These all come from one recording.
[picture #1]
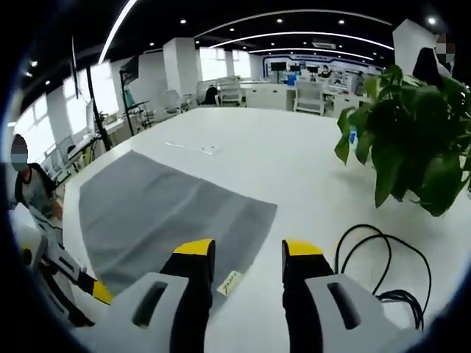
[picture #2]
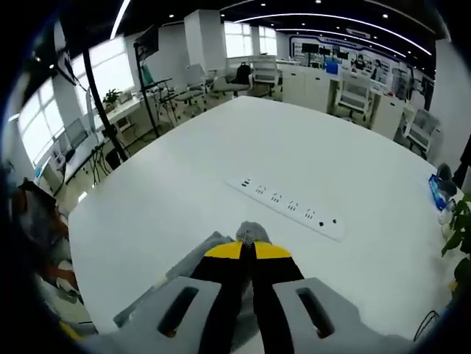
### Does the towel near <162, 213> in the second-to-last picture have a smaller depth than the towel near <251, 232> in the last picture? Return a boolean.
False

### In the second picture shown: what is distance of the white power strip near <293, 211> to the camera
31.5 centimeters.

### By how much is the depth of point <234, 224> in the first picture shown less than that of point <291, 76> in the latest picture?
187.4 centimeters.

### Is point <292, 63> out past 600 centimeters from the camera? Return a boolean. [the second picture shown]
False

